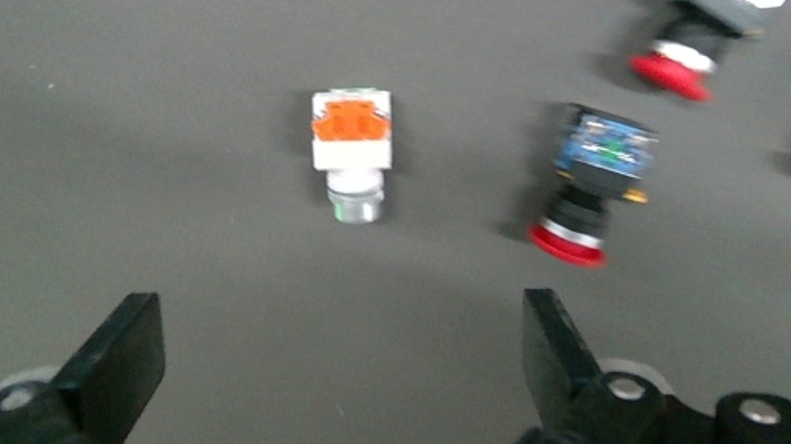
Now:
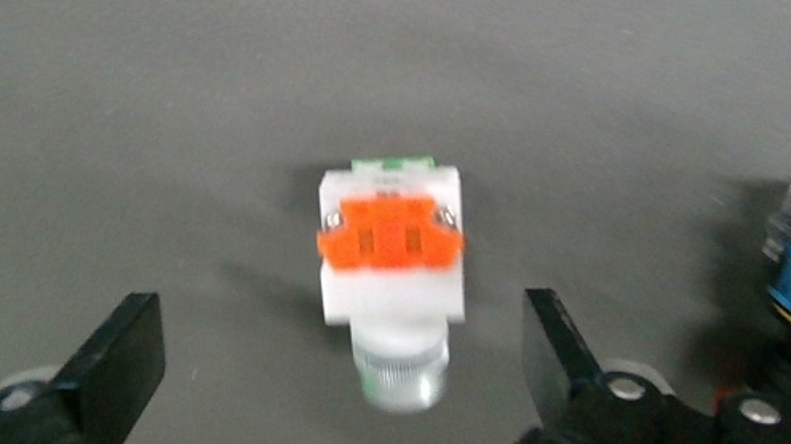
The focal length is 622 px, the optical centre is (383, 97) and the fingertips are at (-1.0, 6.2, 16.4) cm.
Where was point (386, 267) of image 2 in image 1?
[348, 140]
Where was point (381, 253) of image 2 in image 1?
[345, 132]
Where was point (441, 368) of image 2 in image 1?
[379, 200]
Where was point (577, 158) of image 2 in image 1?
[455, 88]
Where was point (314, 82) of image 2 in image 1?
[308, 45]
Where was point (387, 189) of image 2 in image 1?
[349, 98]
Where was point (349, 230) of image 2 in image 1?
[329, 118]
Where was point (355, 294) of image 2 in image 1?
[331, 155]
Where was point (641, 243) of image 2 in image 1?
[490, 138]
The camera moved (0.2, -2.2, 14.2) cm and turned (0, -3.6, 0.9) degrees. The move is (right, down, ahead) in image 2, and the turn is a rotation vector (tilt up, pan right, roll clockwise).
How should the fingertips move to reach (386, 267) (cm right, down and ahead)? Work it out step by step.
Match in image 1: (348, 140)
Lens distortion: small
With the camera's turn undone = (348, 140) rotated by (0, 3.6, -0.9) degrees = (388, 140)
Shift in y = 140 - 267 = -127 px
Pixels from centre = 140 - 97 = 43 px
Depth = (focal length * move down - pixels from centre * move ahead) / shift = (622 * (-2.2) - 43 * 14.2) / (-127) = (-1368.4 - 610.6) / (-127) = -1979 / (-127) = 15.6 cm
Right of the camera = (x - centre x) * depth / focal length = (386 - 383) * 15.6 / 622 = 0.1 cm
Down from the camera = (y - centre y) * depth / focal length = (267 - 97) * 15.6 / 622 = 4.3 cm
Offset = (right, down, depth) - fingertips = (0.1, 4.3, 15.6) - (-1.0, 6.2, 16.4) = (1.1, -1.9, -0.8) cm
If I closed now, would that point be between the fingertips? no
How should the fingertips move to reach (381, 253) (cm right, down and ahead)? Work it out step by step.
Match in image 1: (345, 132)
Lens distortion: small
With the camera's turn undone = (345, 132) rotated by (0, 3.6, -0.9) degrees = (385, 132)
Shift in y = 132 - 253 = -121 px
Pixels from centre = 132 - 97 = 35 px
Depth = (focal length * move down - pixels from centre * move ahead) / shift = (622 * (-2.2) - 35 * 14.2) / (-121) = (-1368.4 - 497) / (-121) = -1865.4 / (-121) = 15.4 cm
Right of the camera = (x - centre x) * depth / focal length = (381 - 383) * 15.4 / 622 = 0.0 cm
Down from the camera = (y - centre y) * depth / focal length = (253 - 97) * 15.4 / 622 = 3.9 cm
Offset = (right, down, depth) - fingertips = (0.0, 3.9, 15.4) - (-1.0, 6.2, 16.4) = (1.0, -2.3, -1.0) cm
If I closed now, would that point be between the fingertips? no
